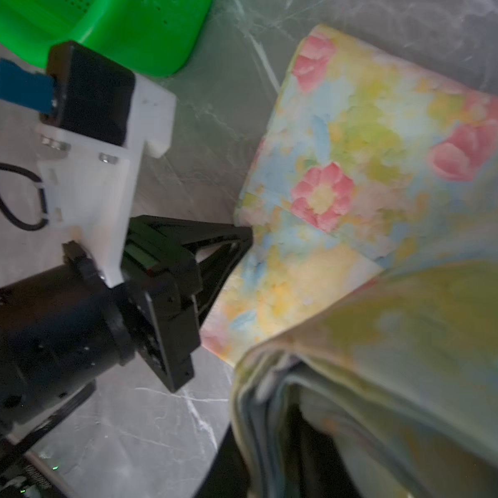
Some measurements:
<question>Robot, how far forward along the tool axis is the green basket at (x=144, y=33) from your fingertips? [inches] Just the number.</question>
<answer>6.7</answer>
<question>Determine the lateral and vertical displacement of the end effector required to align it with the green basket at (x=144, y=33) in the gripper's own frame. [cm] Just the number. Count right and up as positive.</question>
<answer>-8.8, 12.0</answer>
